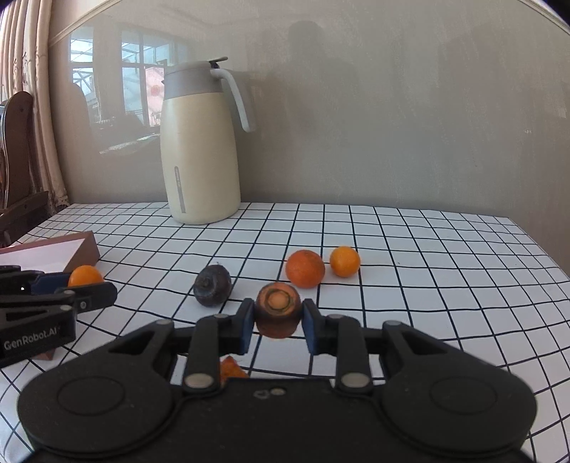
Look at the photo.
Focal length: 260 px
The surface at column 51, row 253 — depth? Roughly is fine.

~32 centimeters.

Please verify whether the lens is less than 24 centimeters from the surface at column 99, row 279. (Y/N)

Y.

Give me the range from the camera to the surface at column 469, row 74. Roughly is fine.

~33 centimeters.

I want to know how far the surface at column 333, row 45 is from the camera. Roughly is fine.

~37 centimeters.

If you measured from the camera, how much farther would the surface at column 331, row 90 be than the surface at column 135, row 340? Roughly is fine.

~34 centimeters.

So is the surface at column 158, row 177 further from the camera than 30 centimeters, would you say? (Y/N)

Y.

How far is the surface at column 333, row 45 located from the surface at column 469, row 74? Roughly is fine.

~27 centimeters.

